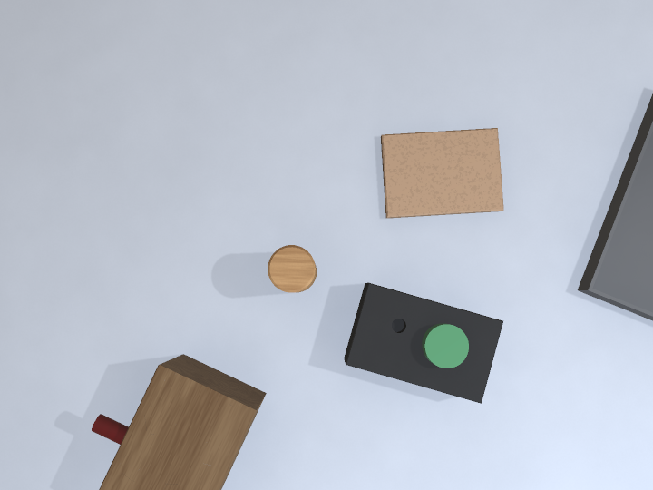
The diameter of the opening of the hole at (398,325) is 0.8cm.
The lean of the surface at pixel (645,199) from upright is 90 deg.
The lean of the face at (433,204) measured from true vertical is 90 deg.
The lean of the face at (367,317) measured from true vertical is 90 deg.
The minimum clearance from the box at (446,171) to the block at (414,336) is 4.1cm.
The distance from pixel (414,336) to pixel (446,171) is 10.4cm.
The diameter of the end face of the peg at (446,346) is 2.3cm.
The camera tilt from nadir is 3 deg.
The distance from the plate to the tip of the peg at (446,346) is 1.3cm.
